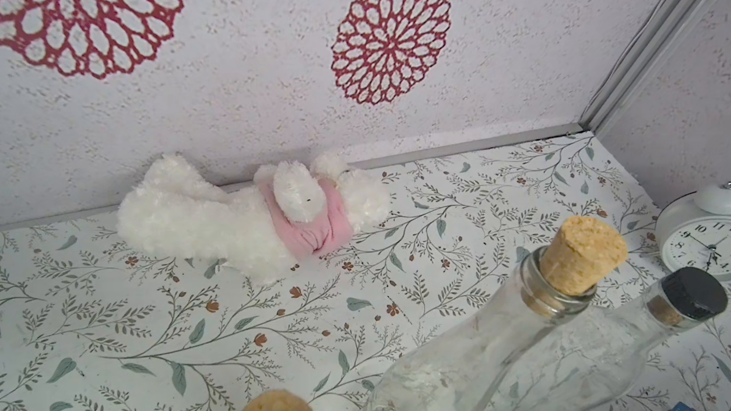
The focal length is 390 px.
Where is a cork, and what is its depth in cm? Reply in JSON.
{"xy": [585, 250], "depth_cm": 13.6}
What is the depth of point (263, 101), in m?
0.53
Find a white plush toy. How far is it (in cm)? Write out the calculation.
Pixel: (294, 217)
Edges: (117, 220), (386, 217)
Size in pixels = sqrt((386 - 117)**2 + (220 - 217)**2) = 269 px
Real size ~ 29.1 cm
Distance from the camera = focal length * real size / size in pixels = 390 * 29.1 / 269 = 42.2 cm
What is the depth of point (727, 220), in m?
0.48
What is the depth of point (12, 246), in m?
0.51
